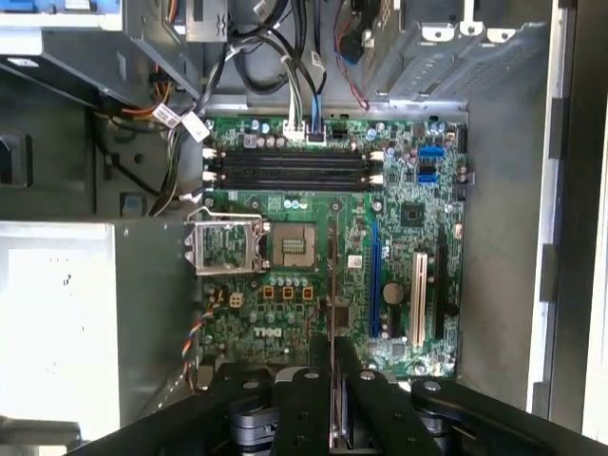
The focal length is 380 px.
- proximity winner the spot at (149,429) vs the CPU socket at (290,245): the spot at (149,429)
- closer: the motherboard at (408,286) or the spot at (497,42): the spot at (497,42)
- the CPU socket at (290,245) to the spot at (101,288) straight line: 0.176 metres
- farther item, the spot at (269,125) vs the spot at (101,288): the spot at (269,125)
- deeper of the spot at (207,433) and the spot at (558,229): the spot at (558,229)
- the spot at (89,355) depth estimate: 0.217 metres
